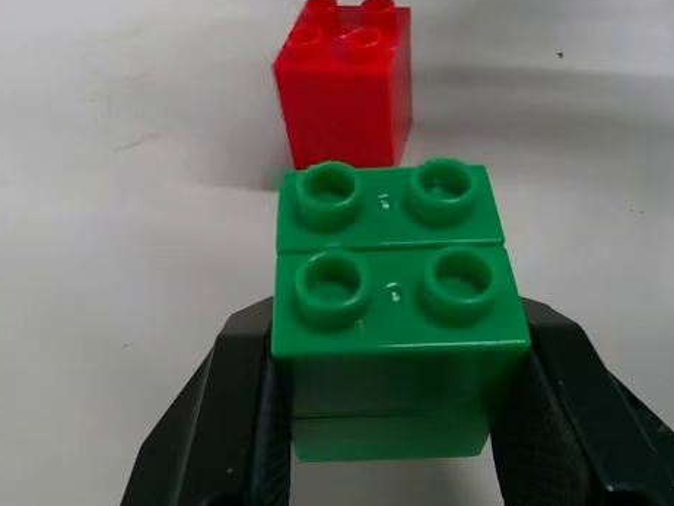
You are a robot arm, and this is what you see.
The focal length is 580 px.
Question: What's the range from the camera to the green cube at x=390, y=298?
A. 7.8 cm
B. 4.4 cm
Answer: A

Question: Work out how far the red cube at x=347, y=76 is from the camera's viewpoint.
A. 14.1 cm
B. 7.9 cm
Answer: A

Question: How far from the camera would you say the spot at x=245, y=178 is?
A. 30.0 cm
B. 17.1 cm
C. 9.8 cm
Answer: B

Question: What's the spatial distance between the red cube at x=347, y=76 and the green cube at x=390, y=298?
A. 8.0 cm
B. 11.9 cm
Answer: A

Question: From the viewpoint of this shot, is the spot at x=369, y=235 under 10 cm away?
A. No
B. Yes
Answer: B

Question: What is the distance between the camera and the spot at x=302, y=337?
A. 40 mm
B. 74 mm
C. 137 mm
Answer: B

